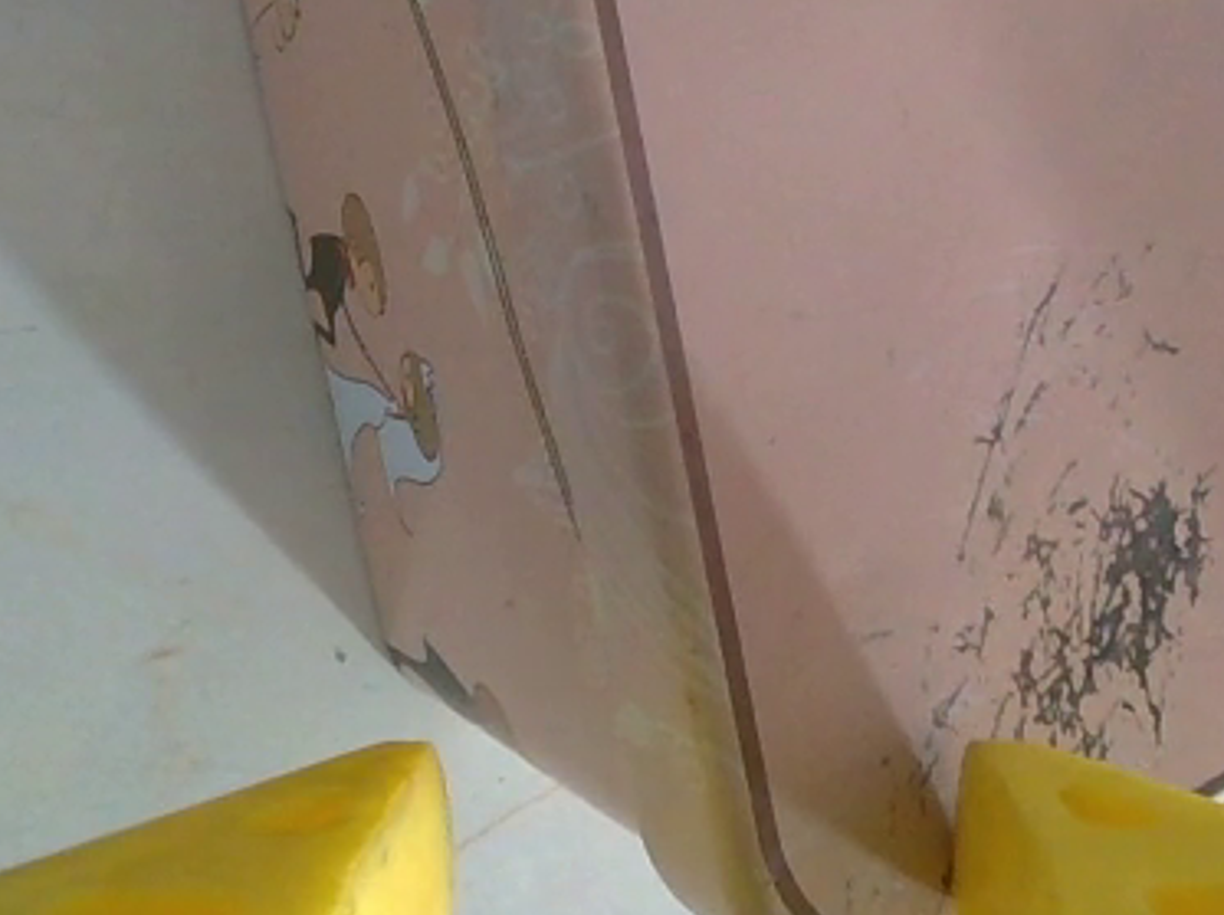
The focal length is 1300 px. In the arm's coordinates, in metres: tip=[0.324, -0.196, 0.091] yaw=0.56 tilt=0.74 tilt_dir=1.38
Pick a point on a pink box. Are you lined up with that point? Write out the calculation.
Pink box: at (940, 201)
Going straight down, the gripper lands at: (699, 809)
Gap right in the image: about 0.015 m
Gap up in the image: about 0.044 m
Image right, in the arm's axes = (cos(yaw), sin(yaw)) = (cos(0.56), sin(0.56)) = (0.847, 0.531)
Image up, in the arm's axes = (-sin(yaw), cos(yaw)) = (-0.531, 0.847)
Move = gap right * image right + gap up * image up = 0.015 * (0.847, 0.531) + 0.044 * (-0.531, 0.847) = (-0.011, 0.045) m
Target = tip + move = (0.324, -0.196) + (-0.011, 0.045) = (0.313, -0.151) m
Length of the move = sqrt((-0.011)^2 + 0.045^2) = 0.046 m
Lined up (within 0.02 m)? 0.046 >= 0.02, so no
